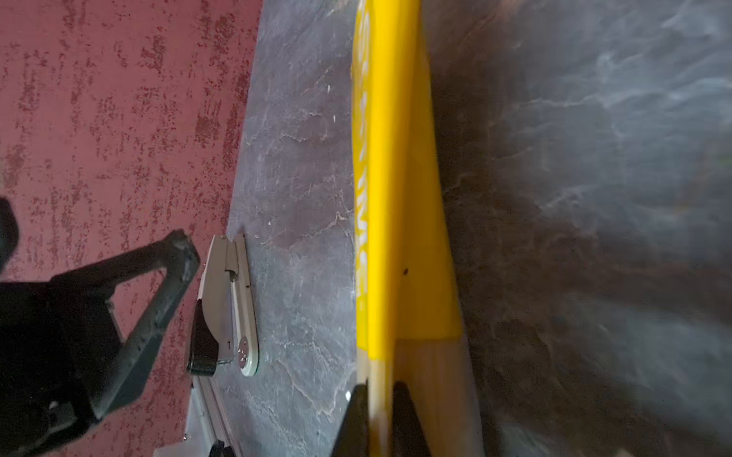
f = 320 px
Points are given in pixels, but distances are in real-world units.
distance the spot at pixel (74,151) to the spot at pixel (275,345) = 35.7 centimeters
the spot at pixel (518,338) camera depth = 12.3 centimeters
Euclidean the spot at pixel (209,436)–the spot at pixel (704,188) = 51.3 centimeters
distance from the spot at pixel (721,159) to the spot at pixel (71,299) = 25.5 centimeters
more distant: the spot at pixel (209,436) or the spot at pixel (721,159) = the spot at pixel (209,436)
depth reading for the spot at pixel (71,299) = 16.1 centimeters
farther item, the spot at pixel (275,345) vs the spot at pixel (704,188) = the spot at pixel (275,345)
